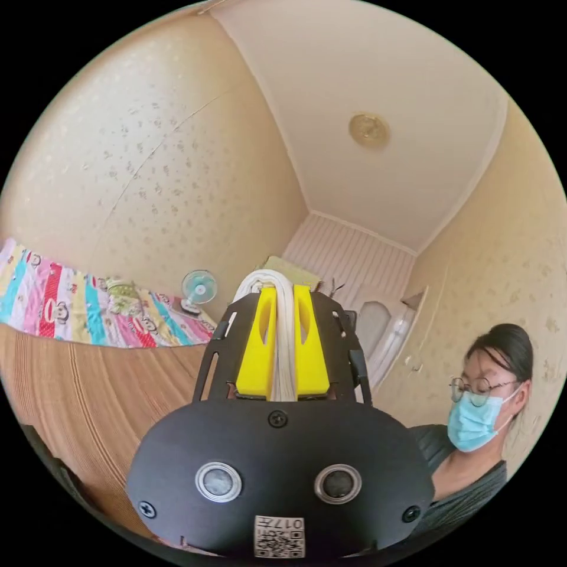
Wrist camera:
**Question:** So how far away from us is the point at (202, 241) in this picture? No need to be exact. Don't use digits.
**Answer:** One hundred ninety-two centimetres

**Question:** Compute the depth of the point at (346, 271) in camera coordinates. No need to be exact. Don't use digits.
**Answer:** Three hundred twenty-seven centimetres

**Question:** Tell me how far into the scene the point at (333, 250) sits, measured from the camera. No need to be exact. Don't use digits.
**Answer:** Three hundred thirty-nine centimetres

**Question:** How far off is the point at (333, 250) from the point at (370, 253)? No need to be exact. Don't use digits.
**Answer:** Seventy-eight centimetres

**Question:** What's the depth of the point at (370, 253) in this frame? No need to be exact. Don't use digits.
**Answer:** Three hundred twenty centimetres

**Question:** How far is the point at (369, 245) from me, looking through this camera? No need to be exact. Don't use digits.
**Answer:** Three hundred twenty-one centimetres

